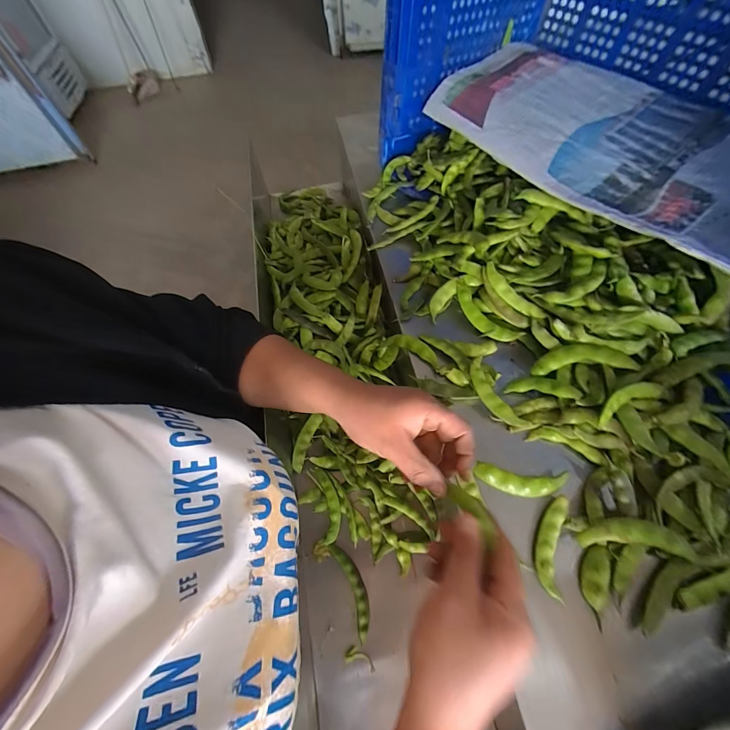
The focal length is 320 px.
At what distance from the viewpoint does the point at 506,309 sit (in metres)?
0.41

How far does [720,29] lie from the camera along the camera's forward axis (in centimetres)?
39.8

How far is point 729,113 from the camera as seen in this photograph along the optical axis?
409 mm

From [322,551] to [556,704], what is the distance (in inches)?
11.10

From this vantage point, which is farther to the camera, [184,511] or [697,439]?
[697,439]

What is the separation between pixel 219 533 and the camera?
0.21m

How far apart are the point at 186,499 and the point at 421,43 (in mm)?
612

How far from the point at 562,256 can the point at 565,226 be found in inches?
2.39

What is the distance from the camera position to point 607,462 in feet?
1.11

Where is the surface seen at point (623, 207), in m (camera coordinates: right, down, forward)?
(0.317, -0.193, 0.394)

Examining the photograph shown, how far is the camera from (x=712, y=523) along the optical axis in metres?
0.30

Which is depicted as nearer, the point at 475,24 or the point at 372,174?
the point at 475,24

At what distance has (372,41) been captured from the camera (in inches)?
82.32

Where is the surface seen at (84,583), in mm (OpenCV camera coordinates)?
(-125, 97, 143)

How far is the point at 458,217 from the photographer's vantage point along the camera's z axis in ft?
1.56

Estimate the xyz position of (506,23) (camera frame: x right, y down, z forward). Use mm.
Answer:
(218, -524, 495)

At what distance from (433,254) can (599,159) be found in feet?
0.79

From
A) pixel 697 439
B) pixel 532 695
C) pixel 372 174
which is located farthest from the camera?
pixel 372 174

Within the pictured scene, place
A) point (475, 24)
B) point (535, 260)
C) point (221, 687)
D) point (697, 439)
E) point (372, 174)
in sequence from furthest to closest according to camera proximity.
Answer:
point (372, 174)
point (475, 24)
point (535, 260)
point (697, 439)
point (221, 687)

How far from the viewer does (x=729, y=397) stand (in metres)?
0.34

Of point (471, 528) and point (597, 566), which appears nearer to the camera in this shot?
point (471, 528)

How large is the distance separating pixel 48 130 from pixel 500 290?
8.654 ft

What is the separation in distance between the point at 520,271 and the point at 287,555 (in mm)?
401
